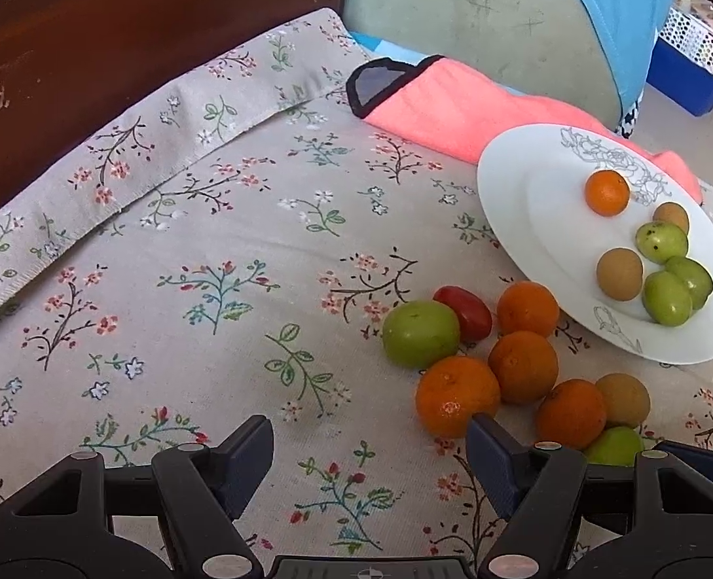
The distance from the camera to pixel x=158, y=409 is 18.5 centimeters.
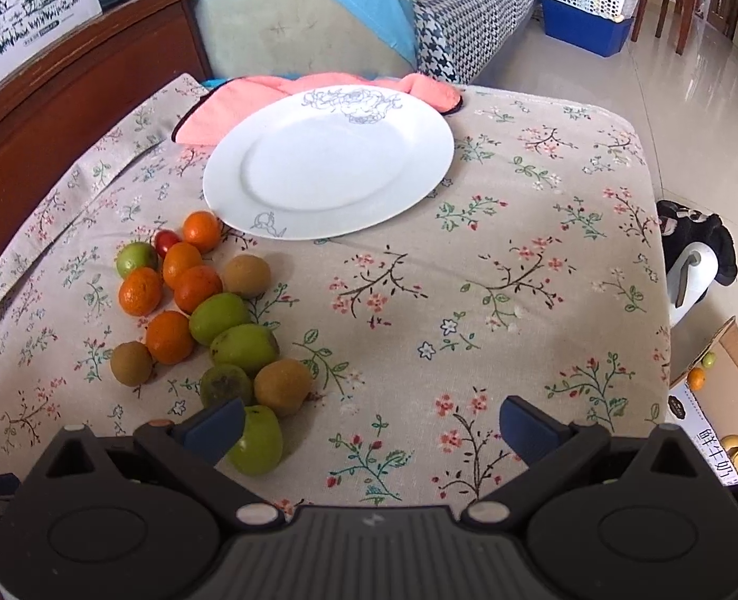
The distance from the camera to pixel x=163, y=264 is 23.9 centimeters.
